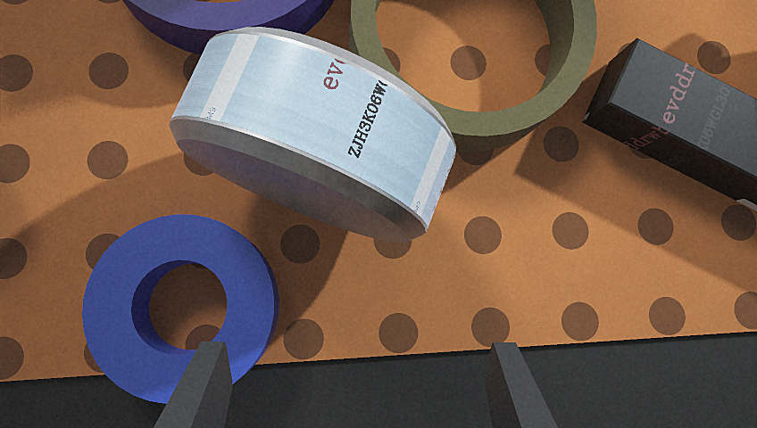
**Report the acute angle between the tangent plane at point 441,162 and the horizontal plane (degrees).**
About 63°.

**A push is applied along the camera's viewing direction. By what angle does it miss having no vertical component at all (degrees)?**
About 80°.

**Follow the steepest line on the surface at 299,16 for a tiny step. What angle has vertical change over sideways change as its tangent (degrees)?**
About 90°.

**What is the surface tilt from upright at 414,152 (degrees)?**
About 49°.

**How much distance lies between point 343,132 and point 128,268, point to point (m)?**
About 0.10 m.

